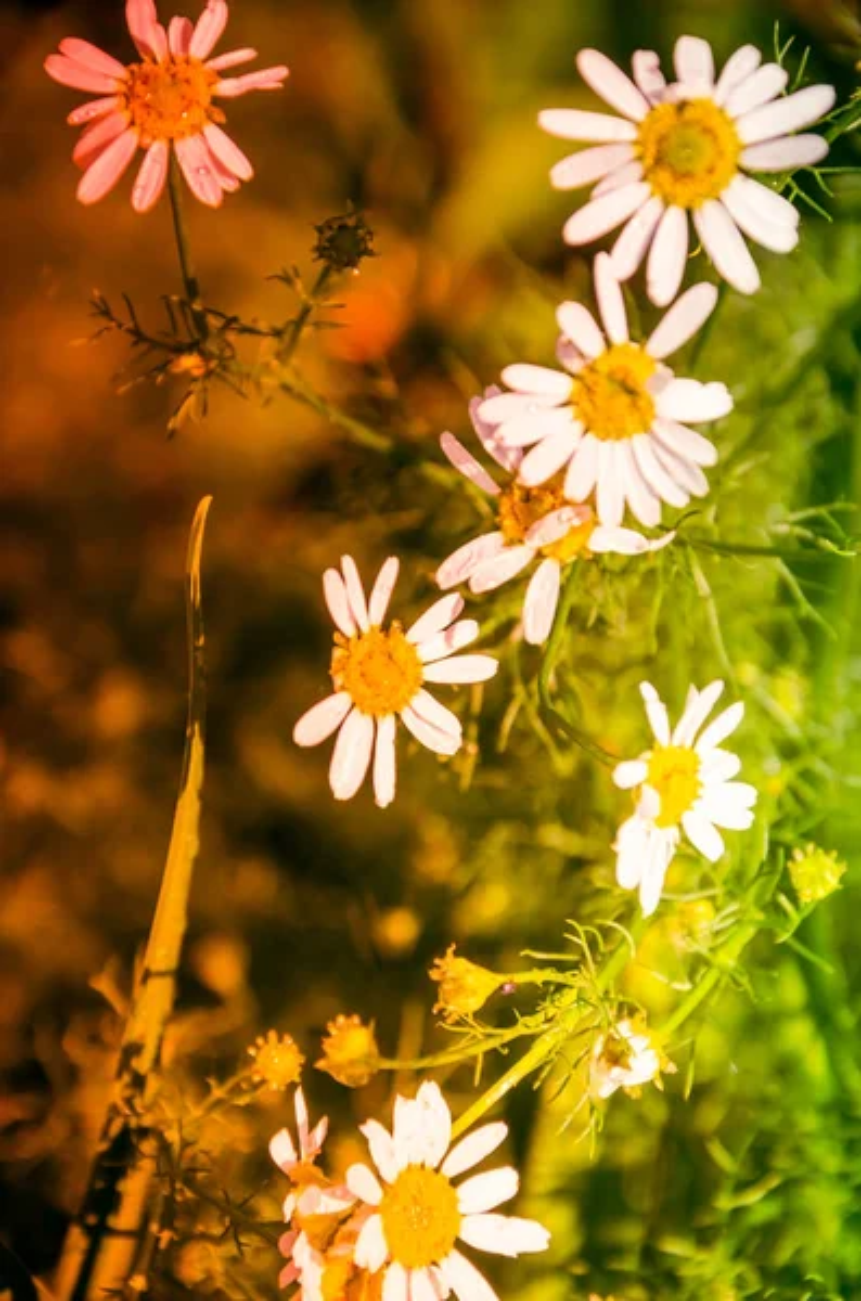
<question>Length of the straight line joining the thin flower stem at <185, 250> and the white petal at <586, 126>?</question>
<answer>0.042 metres</answer>
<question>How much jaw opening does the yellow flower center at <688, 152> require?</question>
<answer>0.010 metres</answer>
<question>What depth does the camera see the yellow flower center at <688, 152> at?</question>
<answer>0.161 metres</answer>
